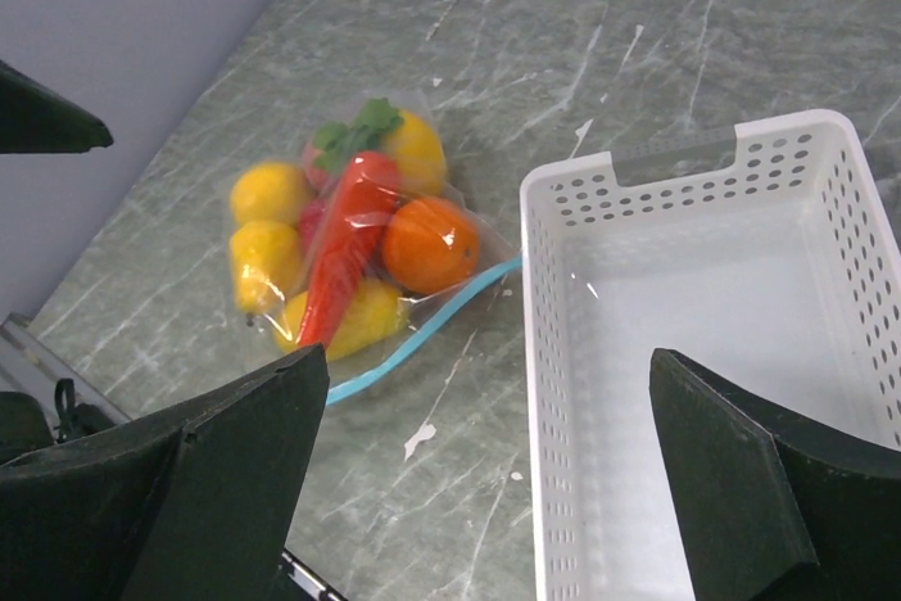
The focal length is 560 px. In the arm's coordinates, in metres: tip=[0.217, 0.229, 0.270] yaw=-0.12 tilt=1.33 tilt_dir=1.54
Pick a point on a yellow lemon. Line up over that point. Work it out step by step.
Yellow lemon: pixel (271, 195)
Going straight down, the gripper lands at: (628, 476)
Offset right in the picture: about -0.276 m
Offset up in the picture: about 0.232 m
Picture right, in the arm's axes = (cos(yaw), sin(yaw)) = (cos(-0.12), sin(-0.12)) = (0.993, -0.120)
Picture up, in the arm's axes = (-sin(yaw), cos(yaw)) = (0.120, 0.993)
Move = offset right * picture right + offset up * picture up = -0.276 * (0.993, -0.120) + 0.232 * (0.120, 0.993) = (-0.246, 0.263) m
Target = tip + move = (0.217, 0.229) + (-0.246, 0.263) = (-0.029, 0.492) m
Distance to move = sqrt((-0.246)^2 + 0.263^2) = 0.360 m
Lined up before the move (within 0.02 m)? 0.360 >= 0.02, so no
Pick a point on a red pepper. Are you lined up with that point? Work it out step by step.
Red pepper: pixel (362, 206)
Going straight down, the gripper lands at: (628, 476)
Offset right in the picture: about -0.169 m
Offset up in the picture: about 0.189 m
Picture right, in the arm's axes = (cos(yaw), sin(yaw)) = (cos(-0.12), sin(-0.12)) = (0.993, -0.120)
Picture up, in the arm's axes = (-sin(yaw), cos(yaw)) = (0.120, 0.993)
Move = offset right * picture right + offset up * picture up = -0.169 * (0.993, -0.120) + 0.189 * (0.120, 0.993) = (-0.145, 0.208) m
Target = tip + move = (0.217, 0.229) + (-0.145, 0.208) = (0.072, 0.437) m
Distance to move = sqrt((-0.145)^2 + 0.208^2) = 0.254 m
Lined up (within 0.02 m)? 0.254 >= 0.02, so no
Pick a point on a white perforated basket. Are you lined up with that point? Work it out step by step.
White perforated basket: pixel (729, 266)
Going straight down, the gripper lands at: (628, 476)
Offset right in the picture: about 0.085 m
Offset up in the picture: about 0.143 m
Picture right, in the arm's axes = (cos(yaw), sin(yaw)) = (cos(-0.12), sin(-0.12)) = (0.993, -0.120)
Picture up, in the arm's axes = (-sin(yaw), cos(yaw)) = (0.120, 0.993)
Move = offset right * picture right + offset up * picture up = 0.085 * (0.993, -0.120) + 0.143 * (0.120, 0.993) = (0.102, 0.132) m
Target = tip + move = (0.217, 0.229) + (0.102, 0.132) = (0.319, 0.361) m
Distance to move = sqrt(0.102^2 + 0.132^2) = 0.167 m
Lined up (within 0.02 m)? 0.167 >= 0.02, so no
